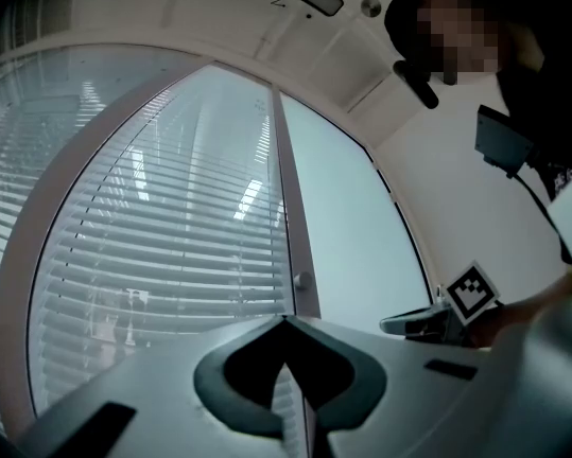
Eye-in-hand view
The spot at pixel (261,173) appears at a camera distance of 36.3cm.
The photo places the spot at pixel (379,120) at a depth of 155.2cm.
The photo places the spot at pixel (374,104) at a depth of 163.6cm.
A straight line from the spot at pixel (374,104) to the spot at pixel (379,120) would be 33.7cm long.
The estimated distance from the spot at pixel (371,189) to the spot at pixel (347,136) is 62.1cm.
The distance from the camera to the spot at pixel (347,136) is 114.7cm.
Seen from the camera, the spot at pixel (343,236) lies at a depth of 45.4cm.
